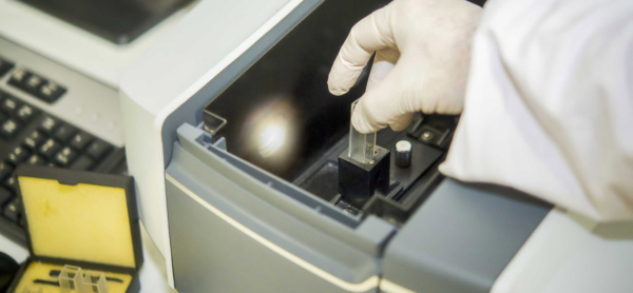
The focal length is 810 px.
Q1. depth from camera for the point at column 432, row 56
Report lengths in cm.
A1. roughly 36.2 centimeters

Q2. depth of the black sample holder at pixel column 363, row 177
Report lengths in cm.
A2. roughly 40.3 centimeters

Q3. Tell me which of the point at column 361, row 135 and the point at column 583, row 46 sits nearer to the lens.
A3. the point at column 583, row 46

